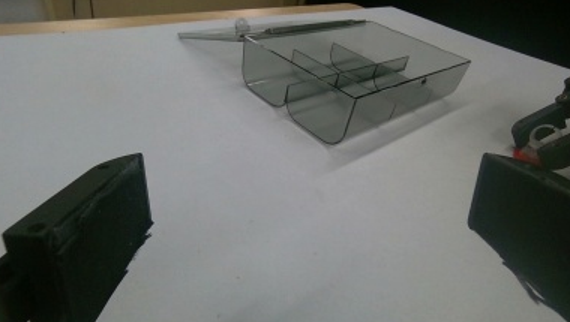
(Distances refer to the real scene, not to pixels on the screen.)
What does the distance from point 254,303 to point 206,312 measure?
2.0cm

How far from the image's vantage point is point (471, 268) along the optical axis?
175 millimetres

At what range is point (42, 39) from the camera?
30.8cm

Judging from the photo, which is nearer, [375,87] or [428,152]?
[428,152]

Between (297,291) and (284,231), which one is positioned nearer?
(297,291)

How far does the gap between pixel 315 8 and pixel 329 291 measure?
62.3cm

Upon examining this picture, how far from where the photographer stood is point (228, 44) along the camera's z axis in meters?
0.372

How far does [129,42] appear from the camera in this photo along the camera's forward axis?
33.5cm

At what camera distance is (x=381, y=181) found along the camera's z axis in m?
0.220

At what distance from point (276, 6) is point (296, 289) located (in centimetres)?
191.0

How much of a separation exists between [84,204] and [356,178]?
0.586 ft

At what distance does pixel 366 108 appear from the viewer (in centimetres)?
22.8

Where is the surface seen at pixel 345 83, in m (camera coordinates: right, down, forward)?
(0.055, -0.072, 0.301)

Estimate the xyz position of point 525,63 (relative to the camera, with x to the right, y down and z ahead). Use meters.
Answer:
(0.357, -0.145, 0.491)

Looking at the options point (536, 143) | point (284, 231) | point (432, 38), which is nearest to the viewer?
point (284, 231)

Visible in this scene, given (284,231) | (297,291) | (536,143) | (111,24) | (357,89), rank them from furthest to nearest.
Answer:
1. (111,24)
2. (357,89)
3. (536,143)
4. (284,231)
5. (297,291)

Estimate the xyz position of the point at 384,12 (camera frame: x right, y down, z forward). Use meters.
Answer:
(0.189, -0.282, 0.620)

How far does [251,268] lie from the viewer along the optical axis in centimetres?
15.3

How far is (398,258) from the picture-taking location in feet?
0.565

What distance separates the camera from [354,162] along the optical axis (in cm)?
23.2

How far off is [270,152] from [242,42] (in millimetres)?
211

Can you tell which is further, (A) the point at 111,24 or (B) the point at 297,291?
(A) the point at 111,24
